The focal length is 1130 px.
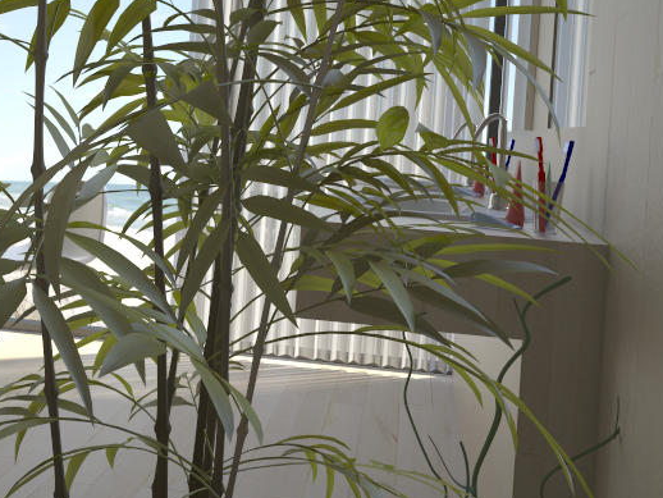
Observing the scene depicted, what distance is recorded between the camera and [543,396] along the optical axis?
80.5 inches

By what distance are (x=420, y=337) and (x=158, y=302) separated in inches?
150

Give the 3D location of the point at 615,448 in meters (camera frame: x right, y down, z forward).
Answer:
(0.44, 0.31, 1.88)

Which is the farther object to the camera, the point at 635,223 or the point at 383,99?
the point at 383,99

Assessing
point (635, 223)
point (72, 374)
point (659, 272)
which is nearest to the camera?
point (72, 374)

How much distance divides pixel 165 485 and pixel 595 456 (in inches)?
47.9

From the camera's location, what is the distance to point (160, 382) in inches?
38.5

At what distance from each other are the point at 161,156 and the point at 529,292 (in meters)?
1.51

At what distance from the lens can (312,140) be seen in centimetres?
455

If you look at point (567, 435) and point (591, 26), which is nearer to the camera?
point (567, 435)

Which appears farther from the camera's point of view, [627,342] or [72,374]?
[627,342]

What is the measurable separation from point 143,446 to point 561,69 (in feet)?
5.15

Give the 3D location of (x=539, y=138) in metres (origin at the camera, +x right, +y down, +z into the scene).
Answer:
(0.38, -0.20, 2.10)

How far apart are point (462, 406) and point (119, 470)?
1148 mm

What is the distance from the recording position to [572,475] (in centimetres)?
205

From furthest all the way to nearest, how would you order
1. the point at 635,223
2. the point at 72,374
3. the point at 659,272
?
the point at 635,223
the point at 659,272
the point at 72,374

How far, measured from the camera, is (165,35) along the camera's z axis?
1479cm

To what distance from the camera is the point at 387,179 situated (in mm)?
4000

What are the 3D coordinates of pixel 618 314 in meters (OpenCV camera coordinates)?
(0.46, 0.10, 1.90)

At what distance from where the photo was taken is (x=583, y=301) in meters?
2.02

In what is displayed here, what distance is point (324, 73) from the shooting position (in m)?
0.81

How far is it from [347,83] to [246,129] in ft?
0.32

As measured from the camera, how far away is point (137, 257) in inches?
594
